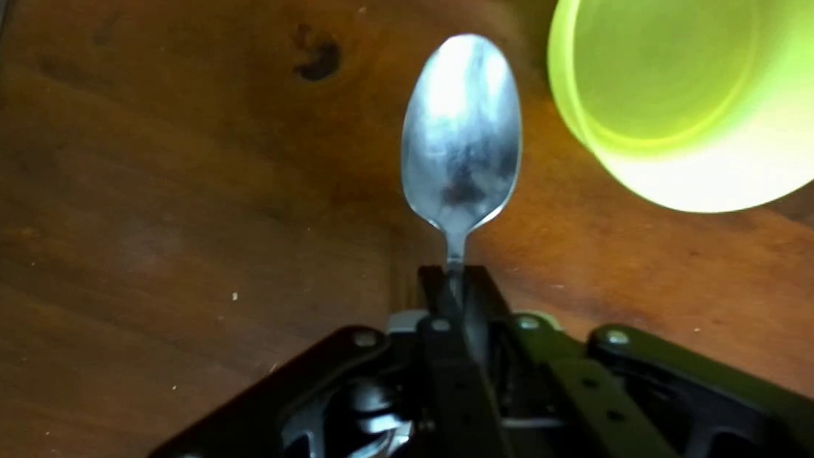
Q1. the yellow bowl or the shiny silver metal spoon nearer to camera
A1. The shiny silver metal spoon is closest.

Q2. Estimate the shiny silver metal spoon's real width, not how big it looks in the image.
A2. About 0.035 meters across.

Q3. Need the shiny silver metal spoon's length.
A3. Approximately 0.069 meters.

